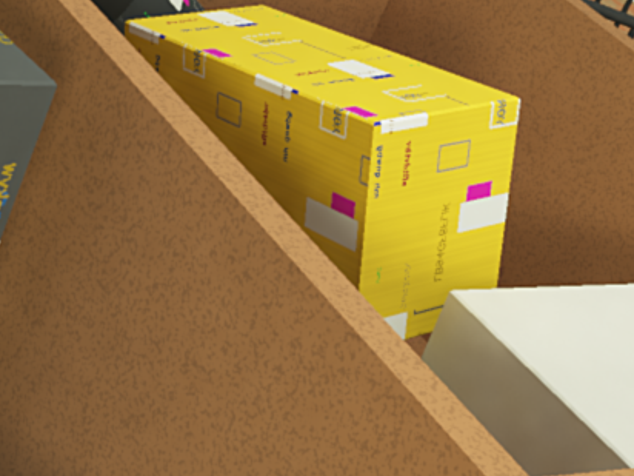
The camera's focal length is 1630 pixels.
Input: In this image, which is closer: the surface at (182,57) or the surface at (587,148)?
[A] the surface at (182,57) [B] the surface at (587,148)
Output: [A] the surface at (182,57)
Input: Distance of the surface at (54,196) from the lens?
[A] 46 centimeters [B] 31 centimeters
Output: [A] 46 centimeters
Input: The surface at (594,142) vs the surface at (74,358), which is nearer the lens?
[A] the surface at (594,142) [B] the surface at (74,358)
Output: [B] the surface at (74,358)
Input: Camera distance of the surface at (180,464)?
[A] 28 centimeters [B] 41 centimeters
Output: [B] 41 centimeters
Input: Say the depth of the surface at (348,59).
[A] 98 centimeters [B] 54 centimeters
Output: [B] 54 centimeters
